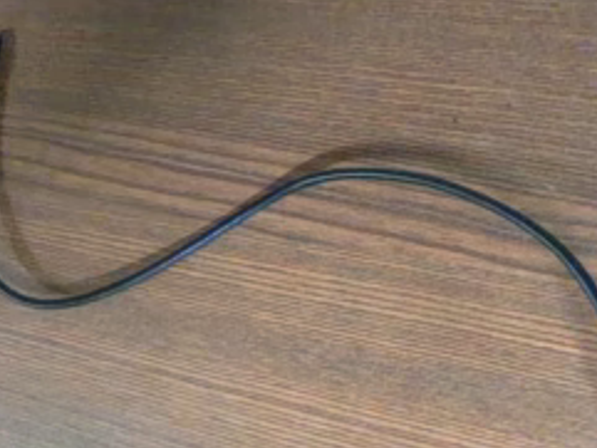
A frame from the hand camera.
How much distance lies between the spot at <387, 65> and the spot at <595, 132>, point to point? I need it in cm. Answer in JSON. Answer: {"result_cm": 8.8}
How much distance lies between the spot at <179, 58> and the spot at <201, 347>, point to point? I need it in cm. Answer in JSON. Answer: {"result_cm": 13.4}
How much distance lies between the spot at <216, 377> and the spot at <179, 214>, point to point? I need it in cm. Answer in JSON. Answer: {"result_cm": 7.3}
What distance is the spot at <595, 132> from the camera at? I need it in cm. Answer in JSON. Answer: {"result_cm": 32.1}
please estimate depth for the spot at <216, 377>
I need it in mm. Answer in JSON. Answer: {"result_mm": 348}
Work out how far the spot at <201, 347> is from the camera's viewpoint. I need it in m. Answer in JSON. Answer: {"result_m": 0.351}
